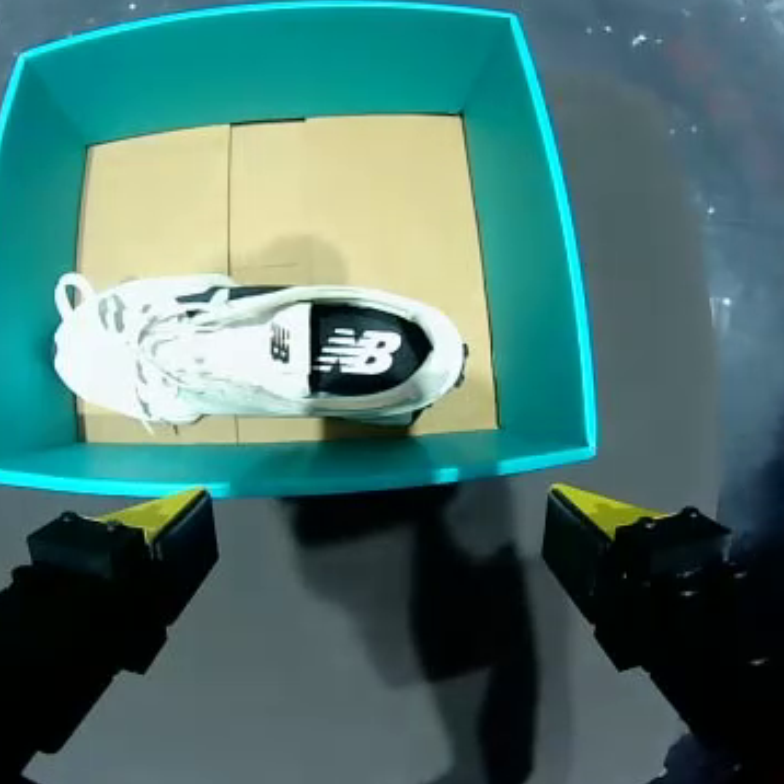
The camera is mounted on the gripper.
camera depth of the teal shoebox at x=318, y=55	29.9 centimetres
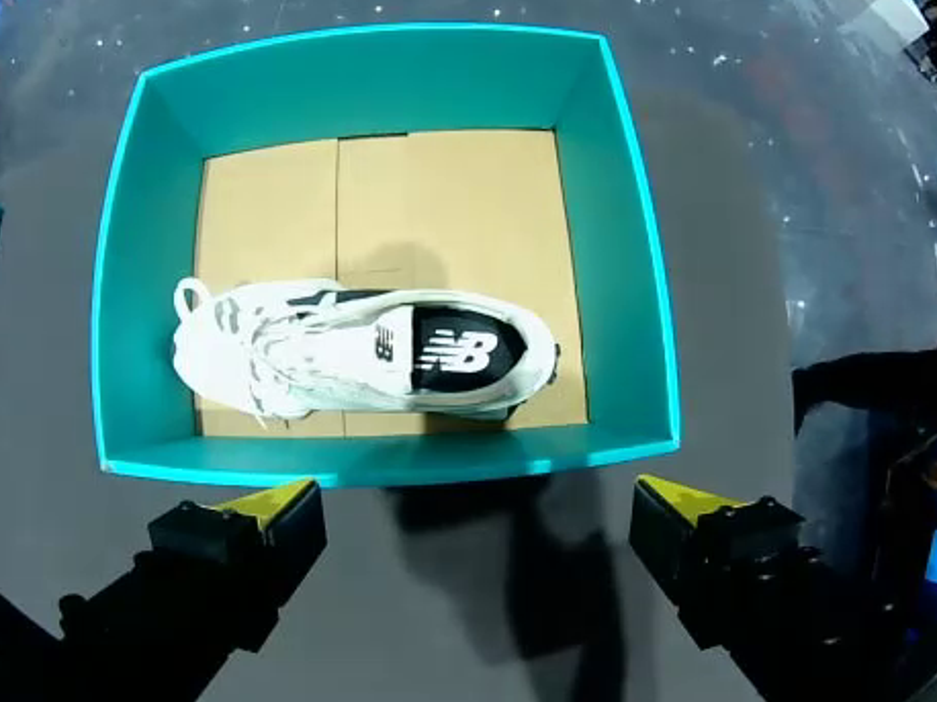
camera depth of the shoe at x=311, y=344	25.7 centimetres
